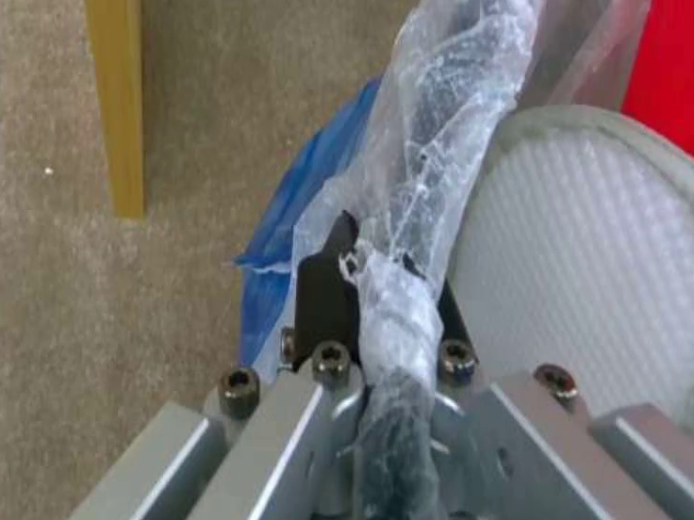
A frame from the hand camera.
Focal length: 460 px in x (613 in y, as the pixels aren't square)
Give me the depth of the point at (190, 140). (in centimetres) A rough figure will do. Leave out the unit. 43
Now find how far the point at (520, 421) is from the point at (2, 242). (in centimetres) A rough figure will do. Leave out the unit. 41
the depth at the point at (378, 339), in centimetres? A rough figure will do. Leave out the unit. 10
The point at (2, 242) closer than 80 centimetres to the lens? Yes.
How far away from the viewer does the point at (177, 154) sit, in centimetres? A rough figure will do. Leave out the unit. 42
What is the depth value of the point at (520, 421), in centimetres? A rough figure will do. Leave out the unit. 8
